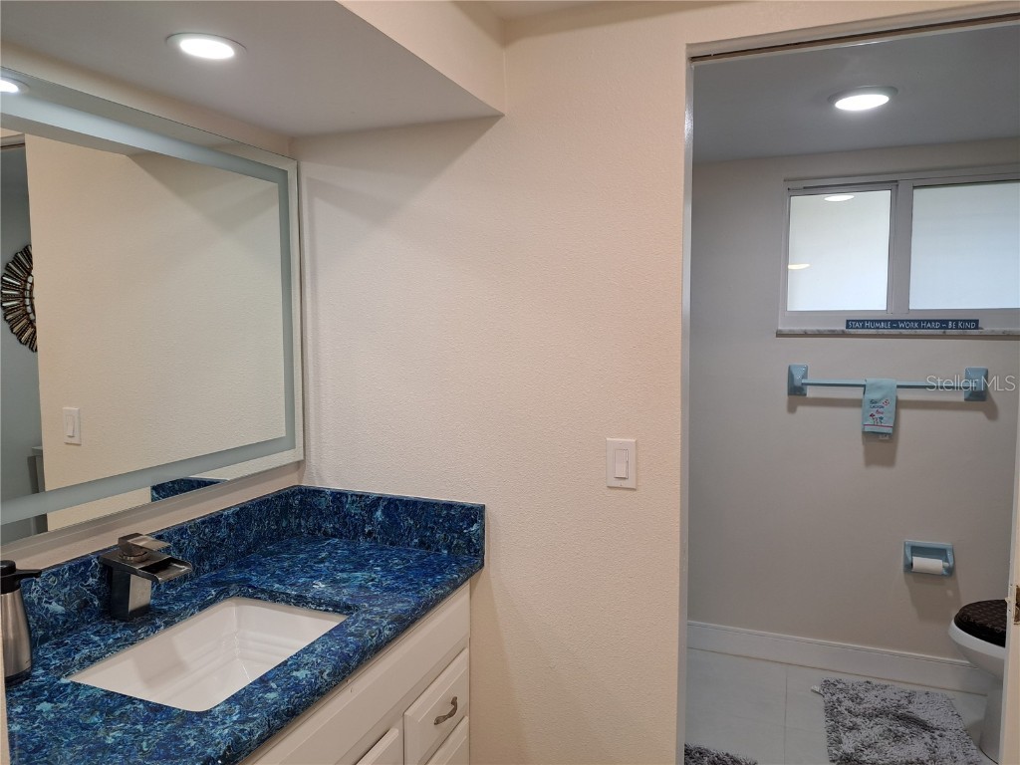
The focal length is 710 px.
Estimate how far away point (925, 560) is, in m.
2.730
